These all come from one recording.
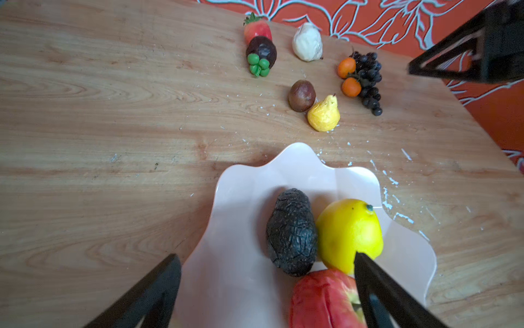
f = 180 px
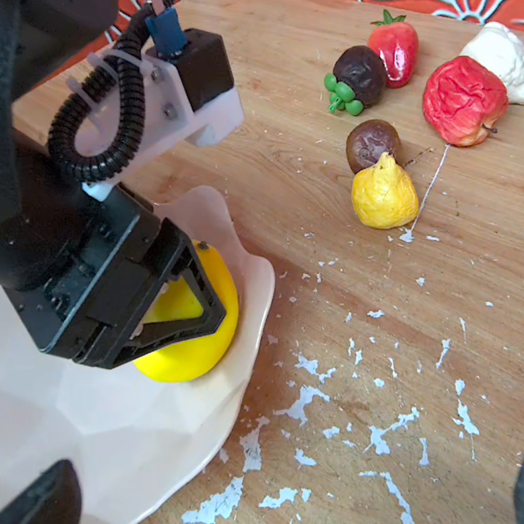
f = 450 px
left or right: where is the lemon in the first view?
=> right
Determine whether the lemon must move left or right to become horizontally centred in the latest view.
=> left
